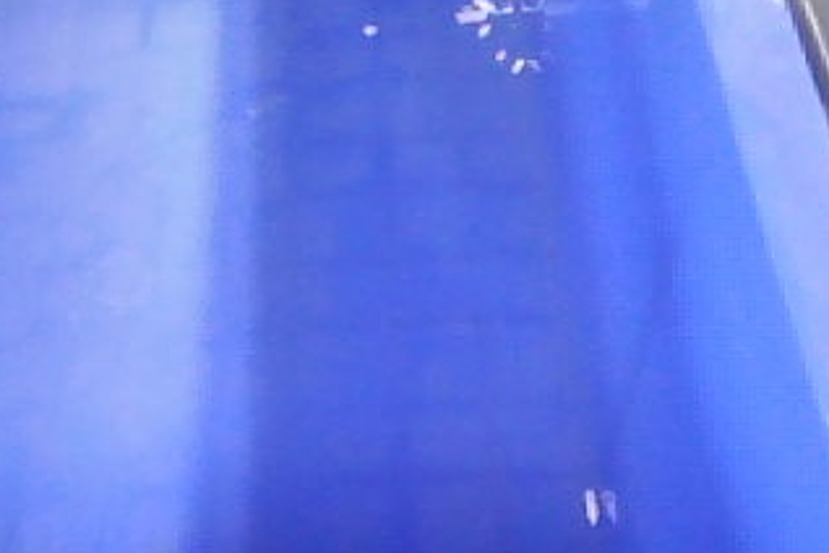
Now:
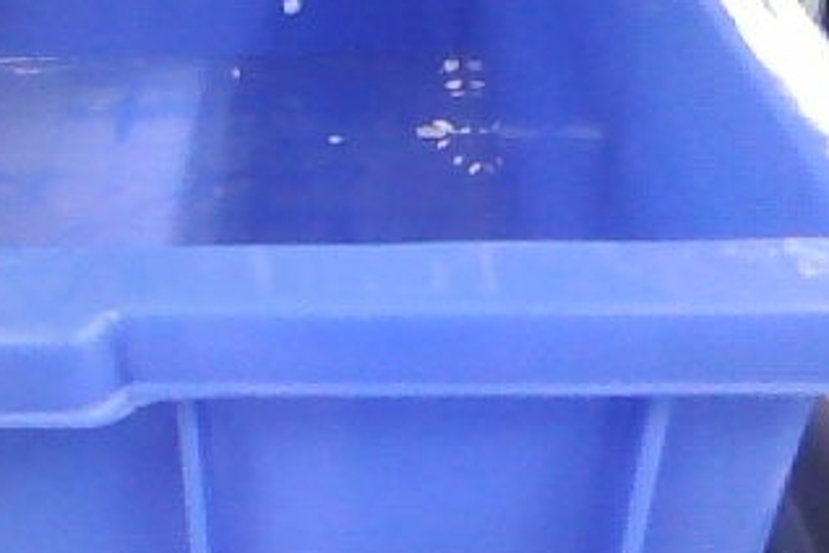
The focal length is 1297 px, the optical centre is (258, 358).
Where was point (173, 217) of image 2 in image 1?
[208, 151]
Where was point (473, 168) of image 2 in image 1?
[517, 65]
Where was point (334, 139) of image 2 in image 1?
[369, 30]
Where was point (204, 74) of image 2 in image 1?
out of view
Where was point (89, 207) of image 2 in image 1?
[122, 138]
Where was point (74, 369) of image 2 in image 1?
out of view
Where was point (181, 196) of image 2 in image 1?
[214, 119]
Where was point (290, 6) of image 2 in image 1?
out of view
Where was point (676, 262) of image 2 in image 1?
out of view
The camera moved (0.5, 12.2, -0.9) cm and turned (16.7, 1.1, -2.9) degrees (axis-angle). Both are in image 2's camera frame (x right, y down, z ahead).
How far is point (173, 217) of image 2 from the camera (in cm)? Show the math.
Match in image 1: (208, 151)
Lens distortion: small
Corrected for the turn = (208, 151) rotated by (-16.7, -1.1, 2.9) degrees = (184, 529)
Disparity in y = 529 - 217 = 312 px
Pixels from centre = 529 - 358 = 171 px
Depth = (focal length · move down - pixels from centre · move ahead) / disparity = (1297 · 12.2 - 171 · (-0.9)) / 312 = (15823.4 - (-153.9)) / 312 = 15977.3 / 312 = 51.2 cm
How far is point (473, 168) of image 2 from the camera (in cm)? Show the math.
Match in image 1: (517, 65)
Lens distortion: small
Corrected for the turn = (517, 65) rotated by (-16.7, -1.1, 2.9) degrees = (491, 461)
Disparity in y = 461 - 168 = 293 px
Pixels from centre = 461 - 358 = 103 px
Depth = (focal length · move down - pixels from centre · move ahead) / disparity = (1297 · 12.2 - 103 · (-0.9)) / 293 = (15823.4 - (-92.7)) / 293 = 15916.1 / 293 = 54.3 cm
